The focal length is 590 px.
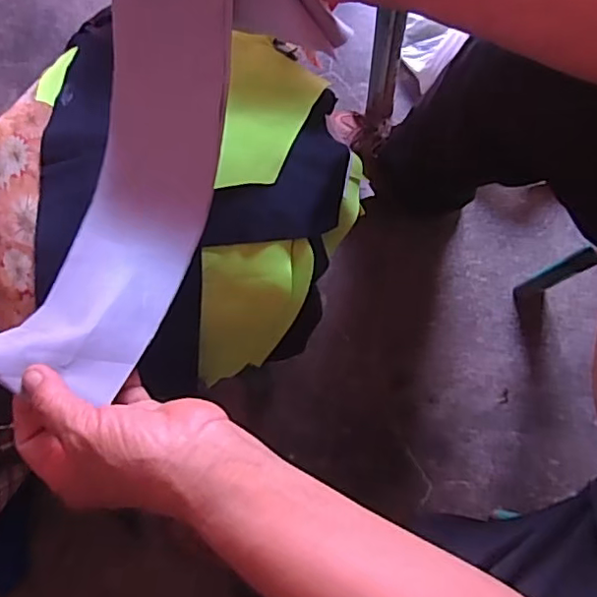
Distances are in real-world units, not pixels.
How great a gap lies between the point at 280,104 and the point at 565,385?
20.46 inches

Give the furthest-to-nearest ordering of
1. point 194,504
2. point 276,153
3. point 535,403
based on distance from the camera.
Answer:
point 535,403, point 276,153, point 194,504

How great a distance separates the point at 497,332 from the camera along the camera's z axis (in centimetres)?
78.3

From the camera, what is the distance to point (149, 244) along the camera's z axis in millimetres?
411

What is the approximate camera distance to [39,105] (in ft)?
1.58

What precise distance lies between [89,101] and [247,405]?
398mm

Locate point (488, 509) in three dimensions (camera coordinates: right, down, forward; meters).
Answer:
(0.216, 0.239, 0.741)

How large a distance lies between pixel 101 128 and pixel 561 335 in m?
0.61

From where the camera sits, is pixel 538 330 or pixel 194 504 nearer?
pixel 194 504

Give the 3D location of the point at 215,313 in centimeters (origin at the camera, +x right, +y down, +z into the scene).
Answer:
(-6.9, 1.0, 48.1)

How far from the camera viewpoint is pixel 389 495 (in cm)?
72.9

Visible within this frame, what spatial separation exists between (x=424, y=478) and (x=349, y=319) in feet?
0.67

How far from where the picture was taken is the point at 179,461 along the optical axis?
0.933 ft

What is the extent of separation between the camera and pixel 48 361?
32.8cm

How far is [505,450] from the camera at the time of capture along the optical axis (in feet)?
2.48

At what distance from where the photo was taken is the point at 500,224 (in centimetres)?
81.1

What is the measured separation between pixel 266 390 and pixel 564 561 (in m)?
0.42

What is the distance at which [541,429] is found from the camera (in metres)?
0.76

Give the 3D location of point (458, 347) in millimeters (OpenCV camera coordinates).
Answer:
(199, 57, 776)

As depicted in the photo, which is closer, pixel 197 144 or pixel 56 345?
pixel 56 345

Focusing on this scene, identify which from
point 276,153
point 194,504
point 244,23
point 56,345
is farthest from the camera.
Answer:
point 276,153

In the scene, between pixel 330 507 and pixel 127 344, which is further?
pixel 127 344

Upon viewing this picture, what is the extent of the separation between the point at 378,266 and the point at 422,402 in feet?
0.58
